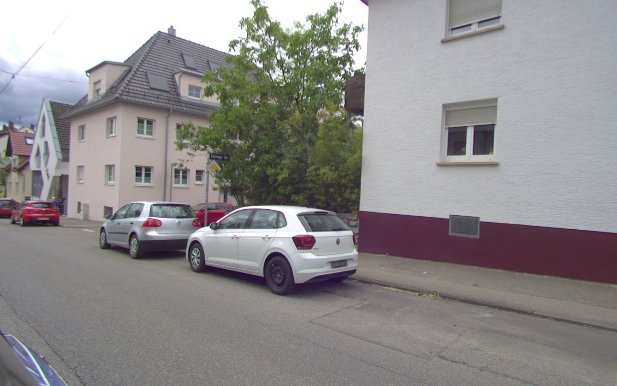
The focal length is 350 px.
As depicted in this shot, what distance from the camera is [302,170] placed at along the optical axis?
11.3 m

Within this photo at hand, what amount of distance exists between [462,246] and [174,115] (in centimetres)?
2030

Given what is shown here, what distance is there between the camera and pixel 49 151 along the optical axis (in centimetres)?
3205

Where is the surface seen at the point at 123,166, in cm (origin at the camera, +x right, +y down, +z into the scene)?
(-1104, -153, 2108)

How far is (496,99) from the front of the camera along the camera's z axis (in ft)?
25.3

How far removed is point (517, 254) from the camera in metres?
7.26

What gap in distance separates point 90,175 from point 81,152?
2.49 m

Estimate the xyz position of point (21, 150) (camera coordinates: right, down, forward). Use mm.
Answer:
(-34151, -4935, 42059)

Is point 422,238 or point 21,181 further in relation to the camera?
point 21,181

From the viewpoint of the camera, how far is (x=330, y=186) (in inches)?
430

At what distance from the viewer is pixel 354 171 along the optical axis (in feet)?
32.9

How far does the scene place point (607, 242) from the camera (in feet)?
20.6

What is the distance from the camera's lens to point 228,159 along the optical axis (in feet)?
39.3

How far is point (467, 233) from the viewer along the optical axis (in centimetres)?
796

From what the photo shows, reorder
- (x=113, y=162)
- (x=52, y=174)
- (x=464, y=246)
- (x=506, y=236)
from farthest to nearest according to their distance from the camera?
(x=52, y=174), (x=113, y=162), (x=464, y=246), (x=506, y=236)

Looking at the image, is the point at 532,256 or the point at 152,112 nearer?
the point at 532,256

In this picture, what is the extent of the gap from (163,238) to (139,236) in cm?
55

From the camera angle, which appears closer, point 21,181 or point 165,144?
point 165,144

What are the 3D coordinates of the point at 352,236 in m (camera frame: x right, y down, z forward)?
(0.80, 0.77, 6.33)

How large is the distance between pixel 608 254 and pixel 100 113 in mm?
26217

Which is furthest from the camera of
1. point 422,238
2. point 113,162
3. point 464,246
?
point 113,162

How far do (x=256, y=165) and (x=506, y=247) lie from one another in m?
8.23

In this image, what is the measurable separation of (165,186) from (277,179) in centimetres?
1362
